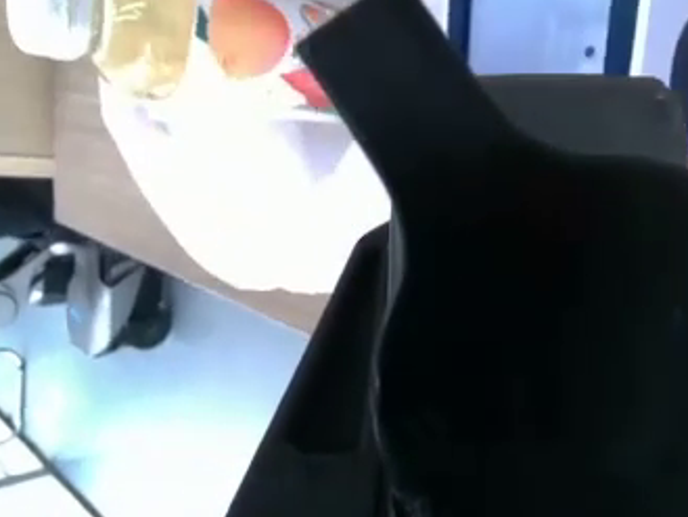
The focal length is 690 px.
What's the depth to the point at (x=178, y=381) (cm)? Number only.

212.7

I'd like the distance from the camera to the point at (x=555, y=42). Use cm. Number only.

23.7

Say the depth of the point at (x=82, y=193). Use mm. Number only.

686

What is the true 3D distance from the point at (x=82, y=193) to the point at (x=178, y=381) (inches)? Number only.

60.0

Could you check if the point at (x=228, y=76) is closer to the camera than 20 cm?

no

